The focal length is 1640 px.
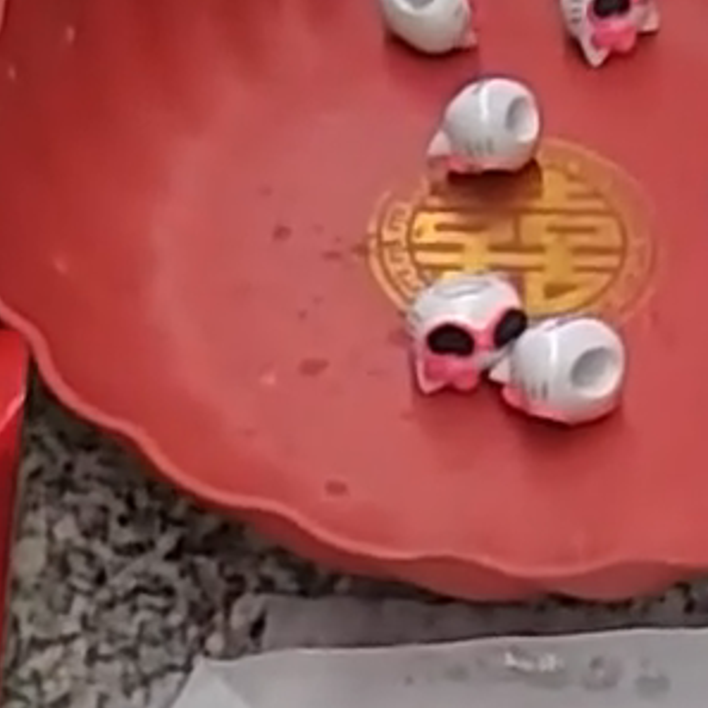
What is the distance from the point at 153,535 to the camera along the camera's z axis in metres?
0.345

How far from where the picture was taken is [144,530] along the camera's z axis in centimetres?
34.7

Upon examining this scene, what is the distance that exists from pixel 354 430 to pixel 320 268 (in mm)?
49

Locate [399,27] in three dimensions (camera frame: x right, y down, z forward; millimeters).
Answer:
(12, -86, 440)

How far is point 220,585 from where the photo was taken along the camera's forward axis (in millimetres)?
337

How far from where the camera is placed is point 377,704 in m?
0.309

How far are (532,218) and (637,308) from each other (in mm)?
39

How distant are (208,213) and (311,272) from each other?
31 mm

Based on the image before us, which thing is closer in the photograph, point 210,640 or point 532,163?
point 210,640

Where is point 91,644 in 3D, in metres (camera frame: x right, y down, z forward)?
(-0.053, 0.058, 0.328)

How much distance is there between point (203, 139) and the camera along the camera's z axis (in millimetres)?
418

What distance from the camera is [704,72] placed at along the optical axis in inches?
17.23

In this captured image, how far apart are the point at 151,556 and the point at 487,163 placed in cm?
12.9

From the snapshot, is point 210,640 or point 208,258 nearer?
point 210,640

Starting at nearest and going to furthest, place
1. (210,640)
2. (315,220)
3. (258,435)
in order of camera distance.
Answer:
1. (210,640)
2. (258,435)
3. (315,220)

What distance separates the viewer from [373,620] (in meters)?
0.326

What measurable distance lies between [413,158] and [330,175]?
0.021 meters

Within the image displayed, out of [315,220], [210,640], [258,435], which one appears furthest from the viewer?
[315,220]

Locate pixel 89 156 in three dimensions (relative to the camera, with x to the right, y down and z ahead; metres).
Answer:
(-0.063, -0.047, 0.400)

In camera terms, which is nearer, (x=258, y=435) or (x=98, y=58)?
(x=258, y=435)

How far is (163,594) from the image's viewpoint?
336mm

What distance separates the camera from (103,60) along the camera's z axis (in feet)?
1.350

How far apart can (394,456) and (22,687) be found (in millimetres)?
94
